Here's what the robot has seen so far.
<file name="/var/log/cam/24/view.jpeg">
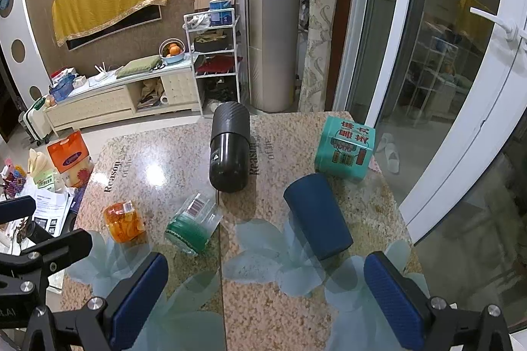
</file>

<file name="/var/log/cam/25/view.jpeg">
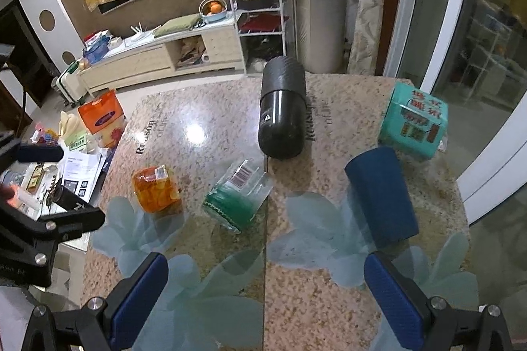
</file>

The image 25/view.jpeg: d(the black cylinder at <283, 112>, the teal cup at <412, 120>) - 0.187 m
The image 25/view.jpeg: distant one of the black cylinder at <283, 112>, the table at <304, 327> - the black cylinder
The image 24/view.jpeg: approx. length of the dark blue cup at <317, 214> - 0.121 m
